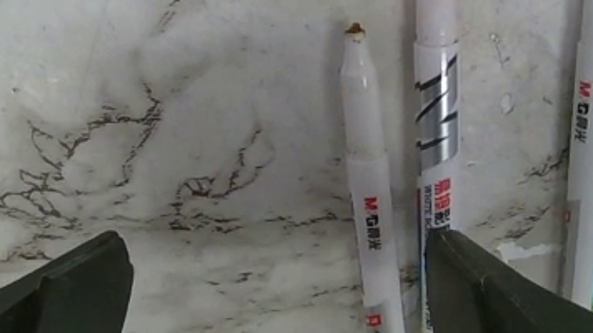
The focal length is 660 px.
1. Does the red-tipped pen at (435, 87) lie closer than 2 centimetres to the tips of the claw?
No.
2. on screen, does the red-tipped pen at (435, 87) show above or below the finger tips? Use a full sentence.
The red-tipped pen at (435, 87) appears above the finger tips in the picture.
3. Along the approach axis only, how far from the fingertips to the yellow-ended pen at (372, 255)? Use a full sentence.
The gripper's remaining advance to be level with the yellow-ended pen at (372, 255) is 0.6 centimetres.
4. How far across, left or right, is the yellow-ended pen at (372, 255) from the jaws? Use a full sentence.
The left/right gap between the gripper fingers and the yellow-ended pen at (372, 255) measures 2.3 centimetres to the right.
